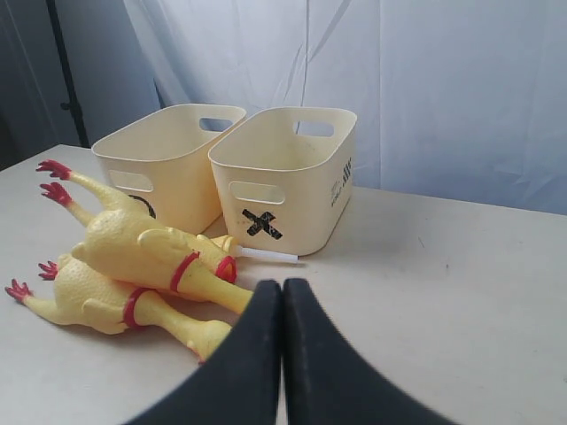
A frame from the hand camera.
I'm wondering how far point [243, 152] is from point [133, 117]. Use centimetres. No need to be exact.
72
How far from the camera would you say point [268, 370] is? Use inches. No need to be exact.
3
